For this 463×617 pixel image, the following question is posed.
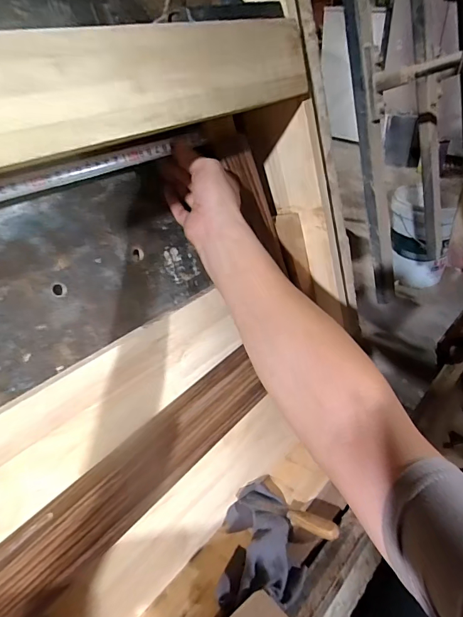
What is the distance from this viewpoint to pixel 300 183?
0.559m

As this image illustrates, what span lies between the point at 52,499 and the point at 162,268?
0.293 m

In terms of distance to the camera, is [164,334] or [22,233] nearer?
[22,233]

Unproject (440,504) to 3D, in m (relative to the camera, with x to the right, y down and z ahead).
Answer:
(0.131, 0.123, 0.217)

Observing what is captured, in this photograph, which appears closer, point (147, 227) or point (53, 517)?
point (53, 517)

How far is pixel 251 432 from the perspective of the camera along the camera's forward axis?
0.622 metres

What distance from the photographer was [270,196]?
613mm

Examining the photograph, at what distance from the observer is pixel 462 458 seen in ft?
3.224

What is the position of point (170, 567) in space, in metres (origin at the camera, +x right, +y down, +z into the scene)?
(-0.088, 0.379, 0.540)

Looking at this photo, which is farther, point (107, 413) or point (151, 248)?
point (151, 248)

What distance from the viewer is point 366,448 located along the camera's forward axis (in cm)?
27.3

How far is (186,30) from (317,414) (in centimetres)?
33.8

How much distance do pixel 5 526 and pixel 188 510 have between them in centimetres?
23.7

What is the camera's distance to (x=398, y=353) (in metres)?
1.477

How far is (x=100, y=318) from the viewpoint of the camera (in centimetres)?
46.5

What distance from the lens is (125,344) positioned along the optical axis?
47.0 centimetres

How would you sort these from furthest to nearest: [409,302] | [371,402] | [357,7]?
[409,302] → [357,7] → [371,402]

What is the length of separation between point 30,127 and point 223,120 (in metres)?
0.265

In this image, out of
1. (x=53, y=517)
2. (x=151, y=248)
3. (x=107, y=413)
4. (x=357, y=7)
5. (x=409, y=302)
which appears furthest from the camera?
(x=409, y=302)

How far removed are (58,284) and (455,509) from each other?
1.356 feet

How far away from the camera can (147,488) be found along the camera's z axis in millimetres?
450

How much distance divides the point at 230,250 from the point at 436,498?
0.287 m

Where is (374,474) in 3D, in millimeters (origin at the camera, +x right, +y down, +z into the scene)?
(103, 120, 259)
